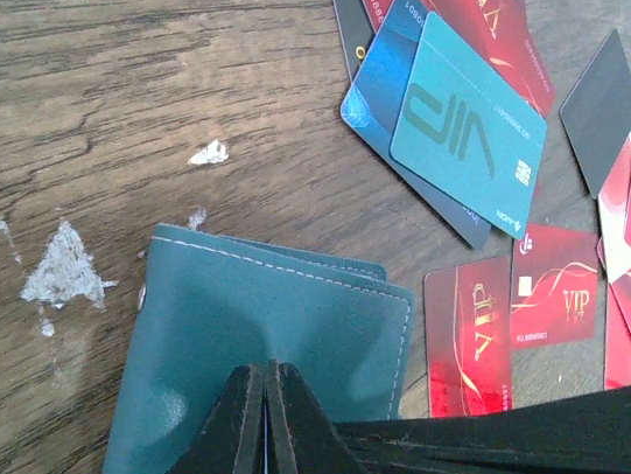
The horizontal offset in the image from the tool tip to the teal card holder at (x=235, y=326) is 0.6 cm to the left.
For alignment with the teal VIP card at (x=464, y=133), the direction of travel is right.
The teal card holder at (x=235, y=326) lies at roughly 9.6 cm from the camera.
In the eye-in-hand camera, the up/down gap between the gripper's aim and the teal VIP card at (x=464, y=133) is 3.2 cm up.
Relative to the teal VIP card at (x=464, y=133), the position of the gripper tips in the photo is lower.
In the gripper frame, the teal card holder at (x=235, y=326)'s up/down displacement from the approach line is 1.2 cm up.
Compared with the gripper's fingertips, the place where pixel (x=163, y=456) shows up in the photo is lower.
